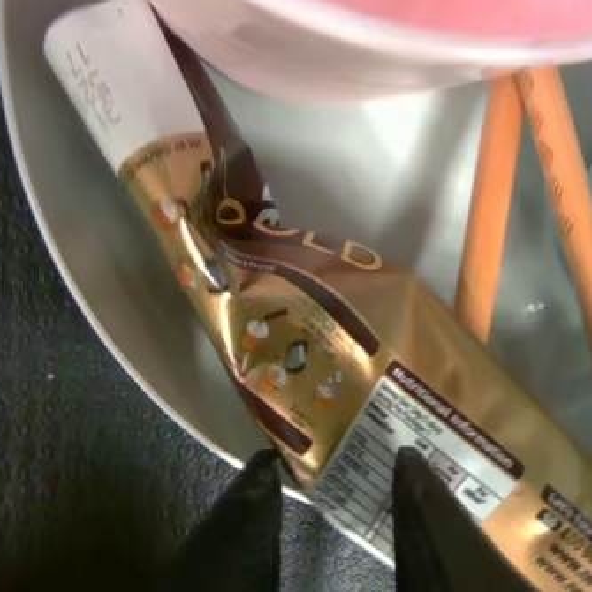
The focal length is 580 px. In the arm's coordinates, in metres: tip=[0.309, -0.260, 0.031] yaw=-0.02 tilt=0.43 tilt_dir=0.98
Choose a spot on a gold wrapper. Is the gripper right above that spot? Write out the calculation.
Gold wrapper: at (304, 338)
Spot straight below the gripper: (336, 477)
Offset right in the image ≈ -0.005 m
Offset up in the image ≈ 0.024 m
Image right, in the arm's axes = (cos(yaw), sin(yaw)) = (cos(-0.02), sin(-0.02)) = (1.000, -0.020)
Image up, in the arm's axes = (-sin(yaw), cos(yaw)) = (0.020, 1.000)
Move = offset right × image right + offset up × image up = -0.005 × (1.000, -0.020) + 0.024 × (0.020, 1.000) = (-0.005, 0.024) m
Target = tip + move = (0.309, -0.260) + (-0.005, 0.024) = (0.304, -0.236) m
Distance to move = √((-0.005)² + 0.024²) = 0.025 m
Lined up (within 0.02 m)? 0.025 ≥ 0.02, so no
